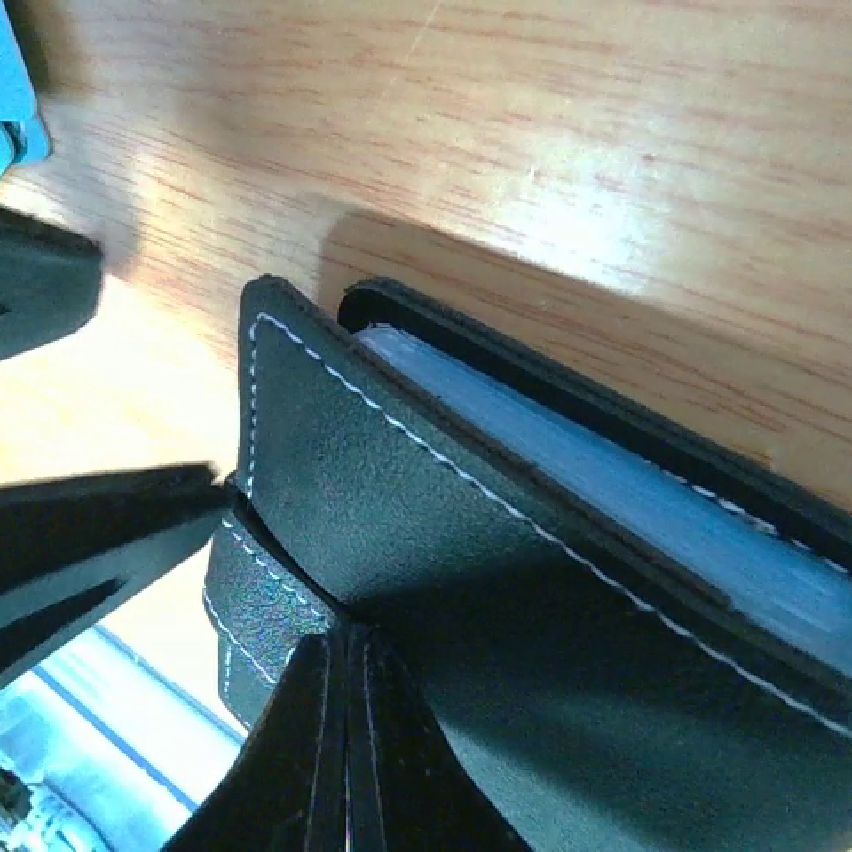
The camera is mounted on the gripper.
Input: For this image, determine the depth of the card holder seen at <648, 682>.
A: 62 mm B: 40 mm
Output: A
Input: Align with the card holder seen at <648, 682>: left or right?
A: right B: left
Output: A
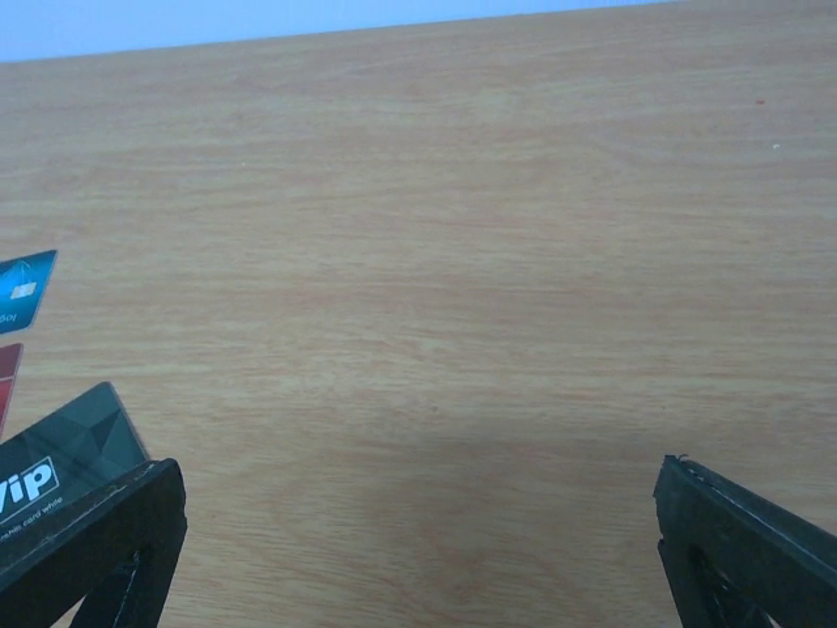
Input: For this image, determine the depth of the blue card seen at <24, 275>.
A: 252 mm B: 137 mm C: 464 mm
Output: A
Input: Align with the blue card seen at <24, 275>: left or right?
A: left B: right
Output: A
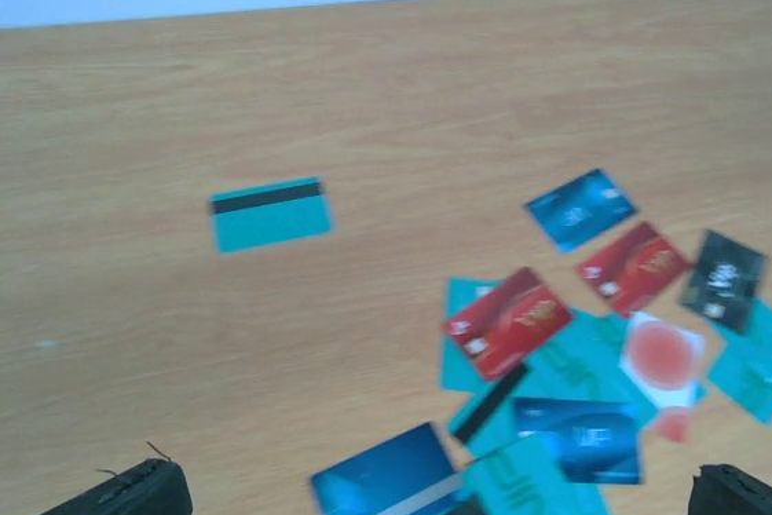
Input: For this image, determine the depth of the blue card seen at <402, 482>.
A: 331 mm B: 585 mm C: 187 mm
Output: A
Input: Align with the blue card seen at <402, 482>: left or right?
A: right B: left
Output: B
